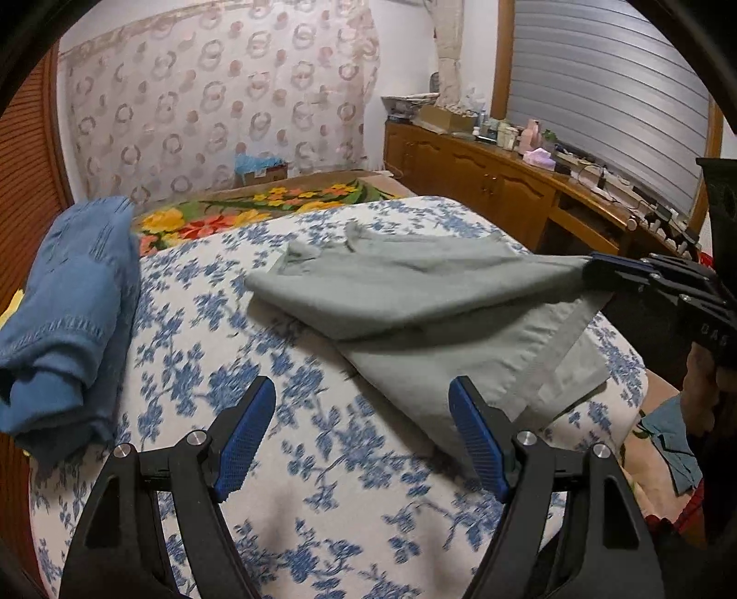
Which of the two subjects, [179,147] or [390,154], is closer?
[179,147]

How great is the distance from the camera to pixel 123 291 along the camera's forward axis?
20.1 centimetres

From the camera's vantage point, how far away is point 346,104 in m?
1.642

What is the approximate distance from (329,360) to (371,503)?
11.2 cm

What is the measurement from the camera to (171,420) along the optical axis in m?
0.164

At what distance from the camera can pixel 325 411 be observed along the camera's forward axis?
0.185 meters

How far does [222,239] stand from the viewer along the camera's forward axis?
1.128 feet

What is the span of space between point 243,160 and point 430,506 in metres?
2.025

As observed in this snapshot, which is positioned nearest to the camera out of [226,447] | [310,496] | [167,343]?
[226,447]

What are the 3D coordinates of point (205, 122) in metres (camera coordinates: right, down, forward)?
(-1.002, -1.202, 1.336)

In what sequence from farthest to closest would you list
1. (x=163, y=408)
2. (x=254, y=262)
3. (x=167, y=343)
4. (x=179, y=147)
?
1. (x=179, y=147)
2. (x=254, y=262)
3. (x=167, y=343)
4. (x=163, y=408)

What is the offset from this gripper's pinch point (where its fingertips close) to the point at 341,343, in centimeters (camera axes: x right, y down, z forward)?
(-1.5, -0.9, 9.1)

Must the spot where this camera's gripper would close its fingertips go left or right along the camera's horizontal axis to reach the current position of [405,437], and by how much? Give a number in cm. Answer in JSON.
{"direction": "right", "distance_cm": 2.9}

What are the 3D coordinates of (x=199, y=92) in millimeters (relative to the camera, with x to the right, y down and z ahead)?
(-1020, -1367, 1181)

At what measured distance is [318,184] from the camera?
124.9 cm

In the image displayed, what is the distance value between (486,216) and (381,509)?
1547 mm

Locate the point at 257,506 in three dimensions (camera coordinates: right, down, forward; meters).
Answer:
(-0.062, 0.116, 0.132)

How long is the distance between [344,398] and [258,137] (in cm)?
196.4

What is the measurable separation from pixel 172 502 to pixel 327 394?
139 millimetres

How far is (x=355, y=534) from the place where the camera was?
4.94 inches

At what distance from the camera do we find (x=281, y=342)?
22.7 centimetres

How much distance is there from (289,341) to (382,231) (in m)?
0.209

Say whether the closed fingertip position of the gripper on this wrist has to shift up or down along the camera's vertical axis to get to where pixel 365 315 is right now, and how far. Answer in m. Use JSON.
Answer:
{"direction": "up", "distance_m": 0.030}

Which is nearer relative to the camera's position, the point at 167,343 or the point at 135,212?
the point at 167,343

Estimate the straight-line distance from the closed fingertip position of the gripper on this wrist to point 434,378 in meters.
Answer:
0.064

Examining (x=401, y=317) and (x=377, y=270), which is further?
(x=377, y=270)

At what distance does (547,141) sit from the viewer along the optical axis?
110.9cm
